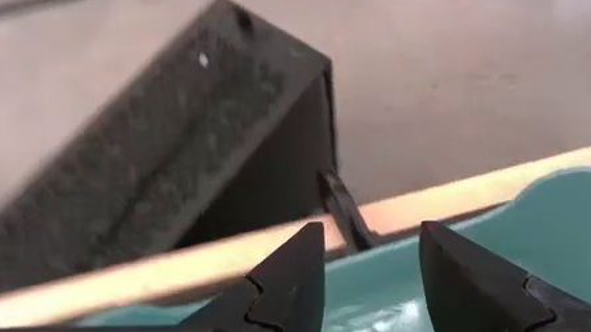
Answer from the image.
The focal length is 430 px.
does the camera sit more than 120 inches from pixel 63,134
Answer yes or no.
no
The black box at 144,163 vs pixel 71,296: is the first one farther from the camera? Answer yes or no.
yes
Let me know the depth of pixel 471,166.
45.5 inches
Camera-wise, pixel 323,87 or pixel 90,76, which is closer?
pixel 323,87
